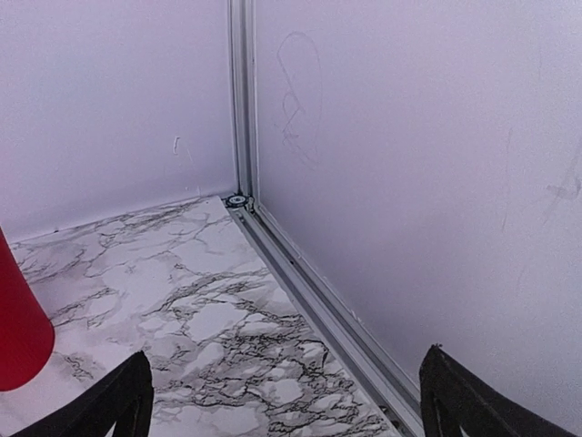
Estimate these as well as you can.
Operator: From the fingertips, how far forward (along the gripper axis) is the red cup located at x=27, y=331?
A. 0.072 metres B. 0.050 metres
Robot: A
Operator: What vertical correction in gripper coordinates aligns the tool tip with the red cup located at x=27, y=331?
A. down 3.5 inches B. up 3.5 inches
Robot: A
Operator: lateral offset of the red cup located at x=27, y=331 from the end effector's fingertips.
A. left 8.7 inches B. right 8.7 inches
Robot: A
